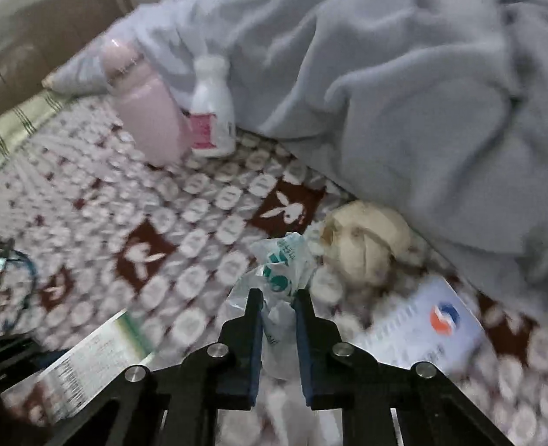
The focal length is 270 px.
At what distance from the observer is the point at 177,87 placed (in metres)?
0.367

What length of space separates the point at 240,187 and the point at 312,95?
12.7 centimetres

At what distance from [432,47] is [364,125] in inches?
2.40

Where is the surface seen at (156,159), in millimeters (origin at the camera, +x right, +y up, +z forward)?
(-144, 78, 303)

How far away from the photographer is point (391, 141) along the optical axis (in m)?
0.134

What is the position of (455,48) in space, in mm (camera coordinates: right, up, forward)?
(89, 86, 89)

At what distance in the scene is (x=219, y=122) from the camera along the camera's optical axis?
0.259 meters

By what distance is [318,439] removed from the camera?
115mm

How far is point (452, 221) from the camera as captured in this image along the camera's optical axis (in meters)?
0.133

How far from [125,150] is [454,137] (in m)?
0.418

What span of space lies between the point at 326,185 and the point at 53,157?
0.599 m

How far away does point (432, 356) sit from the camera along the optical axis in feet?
0.358

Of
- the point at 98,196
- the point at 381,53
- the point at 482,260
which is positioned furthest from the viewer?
the point at 98,196

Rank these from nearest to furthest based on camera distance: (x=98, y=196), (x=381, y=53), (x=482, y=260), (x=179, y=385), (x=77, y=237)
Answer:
(x=179, y=385)
(x=381, y=53)
(x=482, y=260)
(x=77, y=237)
(x=98, y=196)

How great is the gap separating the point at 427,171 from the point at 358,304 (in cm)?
9.3

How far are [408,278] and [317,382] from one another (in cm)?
12.3

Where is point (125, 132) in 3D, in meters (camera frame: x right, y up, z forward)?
(-0.260, 0.160, 0.403)

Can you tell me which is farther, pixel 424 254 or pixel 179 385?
pixel 424 254

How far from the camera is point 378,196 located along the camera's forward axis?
0.168 meters

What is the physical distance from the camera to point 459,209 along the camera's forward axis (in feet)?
0.412

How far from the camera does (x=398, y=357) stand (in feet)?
0.377

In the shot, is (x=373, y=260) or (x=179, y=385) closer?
(x=179, y=385)
